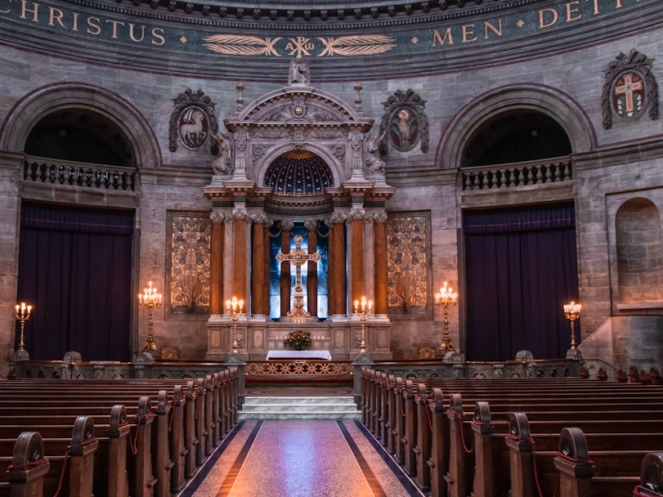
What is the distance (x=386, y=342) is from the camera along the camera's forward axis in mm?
22010

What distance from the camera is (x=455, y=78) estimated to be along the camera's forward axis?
24.0 m

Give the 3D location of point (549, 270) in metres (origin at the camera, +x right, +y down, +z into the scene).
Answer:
(6.93, 0.71, 23.58)

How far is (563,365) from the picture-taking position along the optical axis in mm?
19301

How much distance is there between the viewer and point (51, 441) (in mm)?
5751

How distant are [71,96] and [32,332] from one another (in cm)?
735

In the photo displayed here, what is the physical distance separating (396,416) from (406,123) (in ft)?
48.9

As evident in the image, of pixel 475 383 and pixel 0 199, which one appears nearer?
pixel 475 383

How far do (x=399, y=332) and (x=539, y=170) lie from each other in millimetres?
6657

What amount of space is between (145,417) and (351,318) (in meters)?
15.2

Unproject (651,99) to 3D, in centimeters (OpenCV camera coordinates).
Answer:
(897, -419, 2096)

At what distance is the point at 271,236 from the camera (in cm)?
2423

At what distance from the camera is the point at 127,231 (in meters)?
23.3

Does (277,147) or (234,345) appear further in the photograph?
(277,147)

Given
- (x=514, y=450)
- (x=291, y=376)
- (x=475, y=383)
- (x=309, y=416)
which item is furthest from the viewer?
(x=291, y=376)

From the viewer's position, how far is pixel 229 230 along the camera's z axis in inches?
883

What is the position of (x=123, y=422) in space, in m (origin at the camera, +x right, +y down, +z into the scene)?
(-1.87, 1.56, 6.51)

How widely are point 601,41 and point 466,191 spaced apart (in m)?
5.89

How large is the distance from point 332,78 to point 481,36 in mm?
5008

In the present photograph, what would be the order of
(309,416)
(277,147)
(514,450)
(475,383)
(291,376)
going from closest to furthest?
(514,450) < (475,383) < (309,416) < (291,376) < (277,147)

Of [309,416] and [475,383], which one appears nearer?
[475,383]

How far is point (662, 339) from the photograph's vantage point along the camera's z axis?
19.5 metres

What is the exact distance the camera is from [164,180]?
23.2 metres
